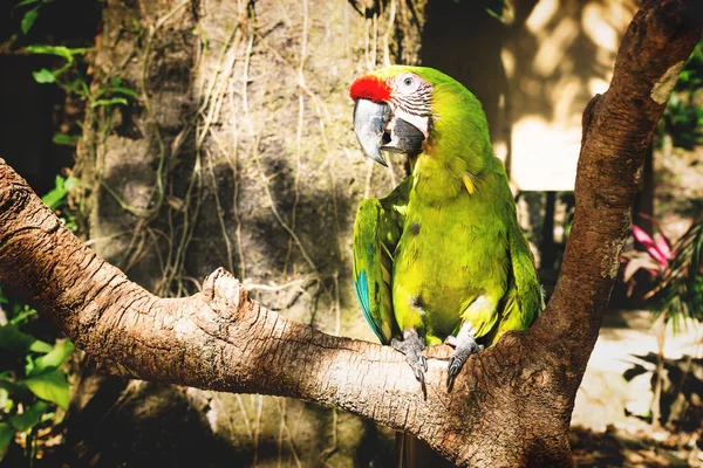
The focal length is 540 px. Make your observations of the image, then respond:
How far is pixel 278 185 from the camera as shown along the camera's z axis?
2336 millimetres

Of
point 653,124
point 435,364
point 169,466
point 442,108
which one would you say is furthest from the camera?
point 169,466

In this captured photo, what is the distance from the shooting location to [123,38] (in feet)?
7.77

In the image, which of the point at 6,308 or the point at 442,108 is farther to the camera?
the point at 6,308

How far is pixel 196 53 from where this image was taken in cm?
231

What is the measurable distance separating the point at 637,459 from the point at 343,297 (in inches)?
77.0

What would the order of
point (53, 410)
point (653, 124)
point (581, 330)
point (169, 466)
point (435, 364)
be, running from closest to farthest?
point (653, 124) < point (581, 330) < point (435, 364) < point (169, 466) < point (53, 410)

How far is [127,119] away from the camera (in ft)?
7.79

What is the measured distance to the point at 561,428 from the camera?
4.05 ft

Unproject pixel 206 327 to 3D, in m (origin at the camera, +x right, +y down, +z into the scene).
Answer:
(-0.34, 0.22, 1.26)

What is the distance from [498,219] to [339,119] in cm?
93

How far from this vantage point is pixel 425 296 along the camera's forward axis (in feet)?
5.90

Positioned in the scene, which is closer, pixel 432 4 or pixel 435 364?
pixel 435 364

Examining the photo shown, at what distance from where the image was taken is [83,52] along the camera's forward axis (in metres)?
2.72

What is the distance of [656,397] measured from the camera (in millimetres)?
3363

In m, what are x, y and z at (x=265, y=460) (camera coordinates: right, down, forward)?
(-0.36, 0.94, 2.26)

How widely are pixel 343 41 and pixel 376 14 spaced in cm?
21

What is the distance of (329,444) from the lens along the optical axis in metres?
2.32

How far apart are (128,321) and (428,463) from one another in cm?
94

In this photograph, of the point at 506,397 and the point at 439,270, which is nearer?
the point at 506,397

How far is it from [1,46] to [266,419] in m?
2.54

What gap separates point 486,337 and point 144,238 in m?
1.48

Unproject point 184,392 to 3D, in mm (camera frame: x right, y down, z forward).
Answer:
(-693, 659, 2252)
